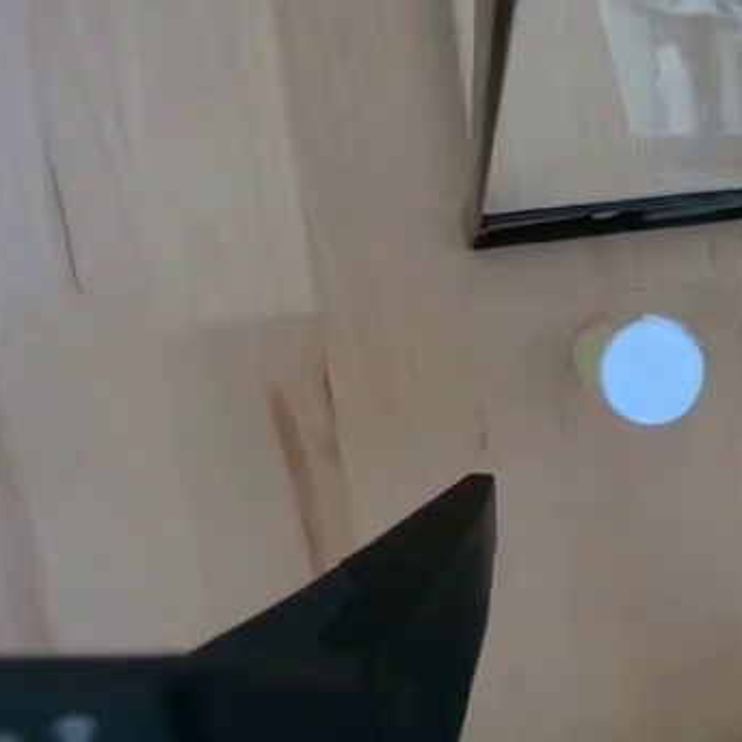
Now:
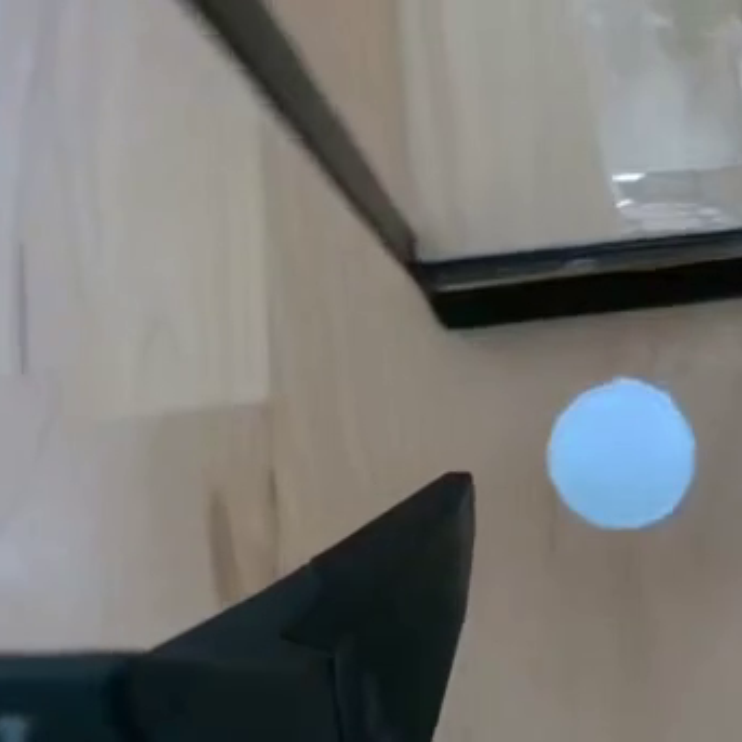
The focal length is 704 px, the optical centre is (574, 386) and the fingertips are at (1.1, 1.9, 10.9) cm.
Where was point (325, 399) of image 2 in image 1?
[367, 309]
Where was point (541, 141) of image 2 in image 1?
[576, 114]
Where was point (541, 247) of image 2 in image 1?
[577, 203]
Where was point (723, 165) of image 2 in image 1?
[719, 139]
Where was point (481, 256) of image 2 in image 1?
[529, 209]
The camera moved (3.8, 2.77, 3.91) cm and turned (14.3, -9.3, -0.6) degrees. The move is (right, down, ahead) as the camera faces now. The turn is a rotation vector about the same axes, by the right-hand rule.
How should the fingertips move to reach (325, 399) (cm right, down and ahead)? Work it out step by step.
Match in image 1: (367, 309)
Lens distortion: small
With the camera's turn undone = (367, 309) rotated by (-14.3, 9.3, 0.6) degrees = (486, 484)
Shift in x = 486 − 325 = 161 px
Pixels from centre = 486 − 574 = -88 px
Depth = (focal length × move right − pixels from centre × move ahead) ÷ shift = (704 × 3.8 − (-88) × 3.91) ÷ 161 = (2675.2 − (-344.08)) ÷ 161 = 3019.28 ÷ 161 = 18.8 cm
Right of the camera = (x − centre x) × depth ÷ focal length = (325 − 574) × 18.8 ÷ 704 = -6.6 cm
Down from the camera = (y − centre y) × depth ÷ focal length = (399 − 386) × 18.8 ÷ 704 = 0.3 cm
From the fingertips = (right, down, depth) − fingertips = (-6.6, 0.3, 18.8) − (1.1, 1.9, 10.9) = (-7.7, -1.6, 7.9) cm
Between the fingers? no
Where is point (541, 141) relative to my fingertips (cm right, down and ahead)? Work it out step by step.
Match in image 1: (576, 114)
Lens distortion: small
With the camera's turn undone = (576, 114) rotated by (-14.3, 9.3, 0.6) degrees = (690, 300)
Shift in y = 300 − 141 = 159 px
Pixels from centre = 300 − 386 = -86 px
Depth = (focal length × move down − pixels from centre × move ahead) ÷ shift = (704 × 2.77 − (-86) × 3.91) ÷ 159 = (1950.08 − (-336.26)) ÷ 159 = 2286.34 ÷ 159 = 14.4 cm
Right of the camera = (x − centre x) × depth ÷ focal length = (541 − 574) × 14.4 ÷ 704 = -0.7 cm
Down from the camera = (y − centre y) × depth ÷ focal length = (141 − 386) × 14.4 ÷ 704 = -5.0 cm
From the fingertips = (right, down, depth) − fingertips = (-0.7, -5.0, 14.4) − (1.1, 1.9, 10.9) = (-1.8, -6.9, 3.5) cm
Between the fingers? no
